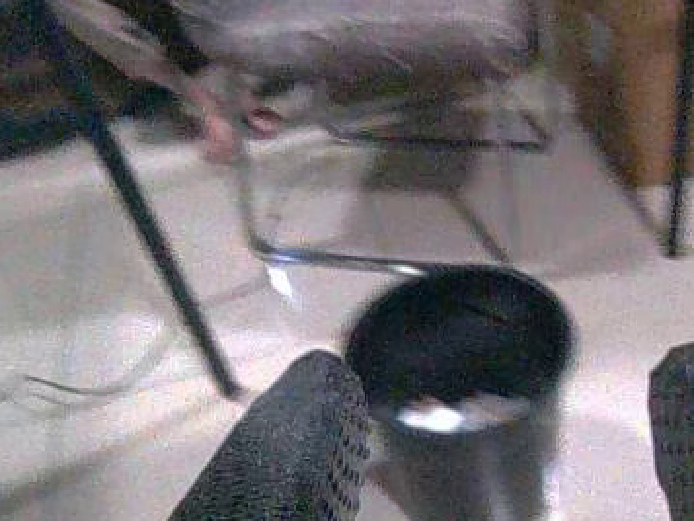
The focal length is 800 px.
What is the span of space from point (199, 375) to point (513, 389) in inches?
18.93

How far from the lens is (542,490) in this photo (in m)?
0.862

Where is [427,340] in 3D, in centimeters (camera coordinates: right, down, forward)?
(9.6, 9.6, 94.0)

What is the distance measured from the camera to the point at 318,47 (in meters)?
1.032

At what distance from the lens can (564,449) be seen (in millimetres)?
960

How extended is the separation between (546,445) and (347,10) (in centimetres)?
60.0

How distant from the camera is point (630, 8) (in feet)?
3.776

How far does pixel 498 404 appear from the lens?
95.6 cm

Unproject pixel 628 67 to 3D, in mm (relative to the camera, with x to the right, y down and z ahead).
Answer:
(432, -297, 1202)

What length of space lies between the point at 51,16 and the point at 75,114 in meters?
0.098

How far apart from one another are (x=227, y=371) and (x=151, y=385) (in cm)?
14.7

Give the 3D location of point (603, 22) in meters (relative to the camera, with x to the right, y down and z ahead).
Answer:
(0.411, -0.382, 1.265)

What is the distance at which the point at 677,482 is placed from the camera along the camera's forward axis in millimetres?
82

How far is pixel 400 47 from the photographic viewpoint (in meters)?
0.986

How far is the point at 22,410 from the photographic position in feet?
3.974

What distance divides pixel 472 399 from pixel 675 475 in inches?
35.80

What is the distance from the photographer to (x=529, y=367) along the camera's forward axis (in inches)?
35.63

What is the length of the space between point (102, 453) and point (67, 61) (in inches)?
21.94
